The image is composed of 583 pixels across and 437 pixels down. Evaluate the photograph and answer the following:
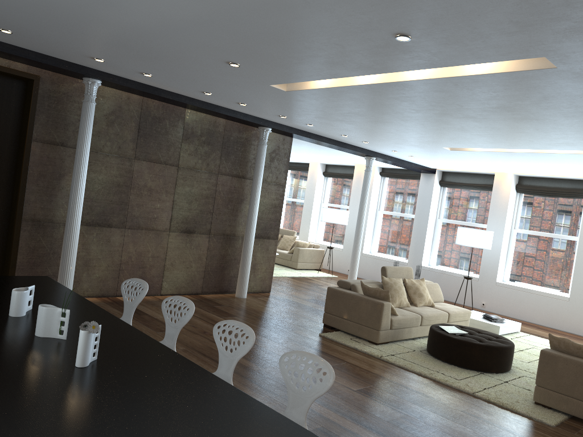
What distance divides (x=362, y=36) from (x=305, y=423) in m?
2.69

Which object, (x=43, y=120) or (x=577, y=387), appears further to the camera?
(x=43, y=120)

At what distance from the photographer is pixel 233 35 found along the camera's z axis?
415 centimetres

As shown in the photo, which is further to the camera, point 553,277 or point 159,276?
point 553,277

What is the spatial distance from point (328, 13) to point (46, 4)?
7.68 ft

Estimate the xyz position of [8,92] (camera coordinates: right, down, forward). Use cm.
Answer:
(-349, -156, 623)

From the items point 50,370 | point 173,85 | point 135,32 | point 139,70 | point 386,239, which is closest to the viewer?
point 50,370

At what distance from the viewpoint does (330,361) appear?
18.7ft

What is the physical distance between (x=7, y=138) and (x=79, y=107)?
951mm

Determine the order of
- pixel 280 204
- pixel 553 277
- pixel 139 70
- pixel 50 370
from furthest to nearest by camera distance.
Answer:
pixel 553 277, pixel 280 204, pixel 139 70, pixel 50 370

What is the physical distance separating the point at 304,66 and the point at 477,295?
806 cm

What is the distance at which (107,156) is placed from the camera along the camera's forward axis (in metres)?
6.94

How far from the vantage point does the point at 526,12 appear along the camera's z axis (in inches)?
116

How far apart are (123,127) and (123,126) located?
0.06 ft

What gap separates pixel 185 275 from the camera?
26.4 feet

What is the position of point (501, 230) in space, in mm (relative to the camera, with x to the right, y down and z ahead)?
(4493, 250, 10812)

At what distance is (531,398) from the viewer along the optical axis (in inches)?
211

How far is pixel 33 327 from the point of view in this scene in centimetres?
305

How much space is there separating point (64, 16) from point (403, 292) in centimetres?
570

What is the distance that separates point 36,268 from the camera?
6479mm

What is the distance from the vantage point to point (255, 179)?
846 cm

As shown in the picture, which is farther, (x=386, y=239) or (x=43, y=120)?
(x=386, y=239)

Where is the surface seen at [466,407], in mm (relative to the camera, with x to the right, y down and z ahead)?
(1674, 1816, 4844)
